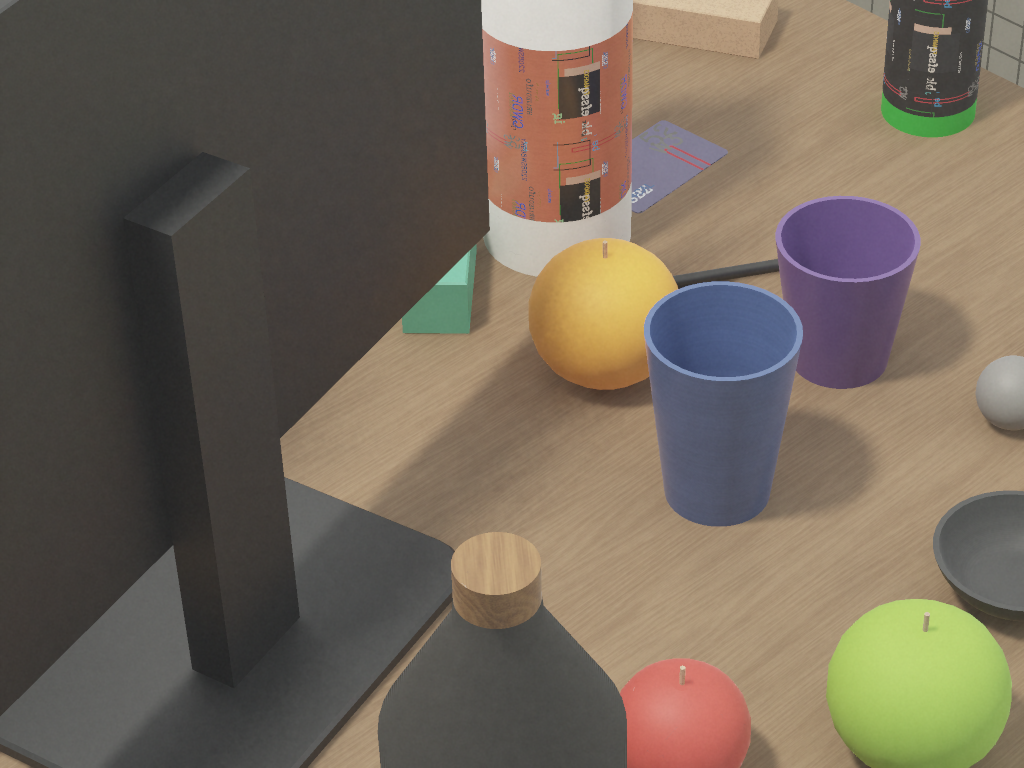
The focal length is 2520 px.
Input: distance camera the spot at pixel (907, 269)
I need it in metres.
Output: 1.33 m
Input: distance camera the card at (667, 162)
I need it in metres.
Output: 1.55 m
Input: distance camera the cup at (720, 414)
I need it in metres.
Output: 1.24 m
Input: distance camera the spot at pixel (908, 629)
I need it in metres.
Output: 1.13 m
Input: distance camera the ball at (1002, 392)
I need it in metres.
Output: 1.33 m
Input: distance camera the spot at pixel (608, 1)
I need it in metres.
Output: 1.36 m
